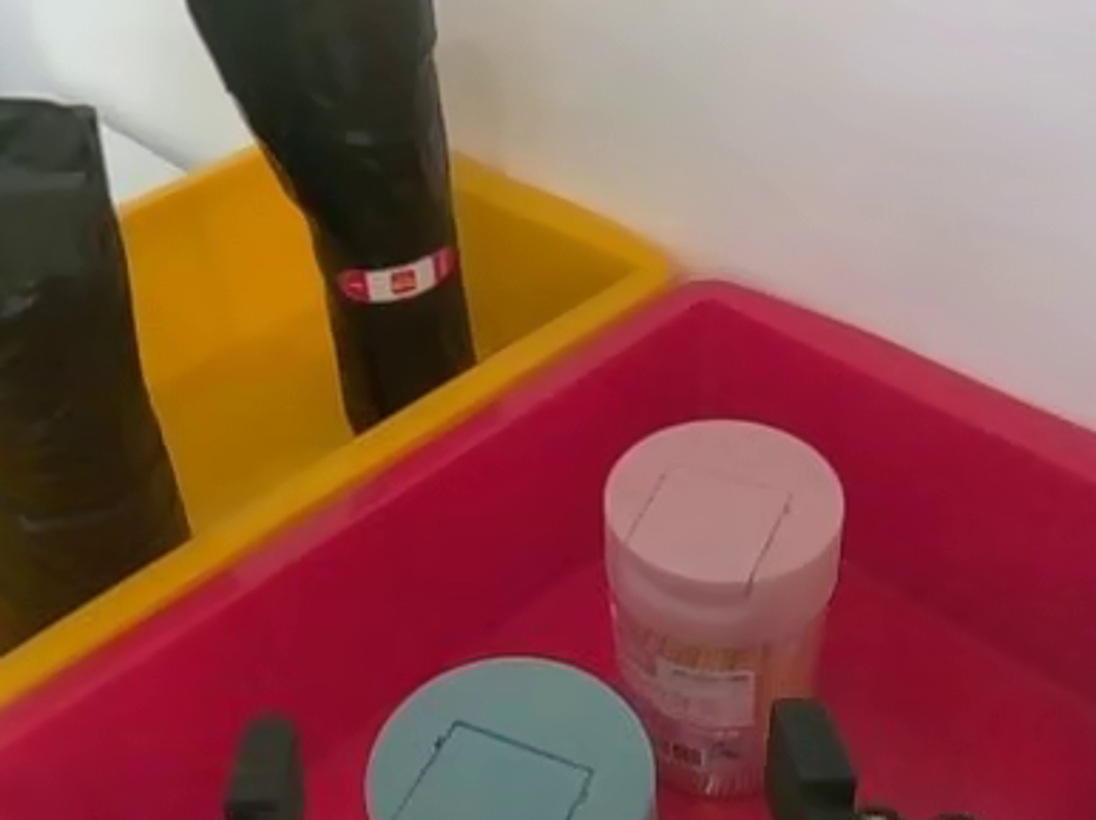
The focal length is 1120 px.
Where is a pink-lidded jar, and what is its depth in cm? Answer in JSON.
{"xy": [722, 509], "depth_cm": 23.2}
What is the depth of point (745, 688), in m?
0.240
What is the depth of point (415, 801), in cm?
18.6
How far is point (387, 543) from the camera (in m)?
0.273
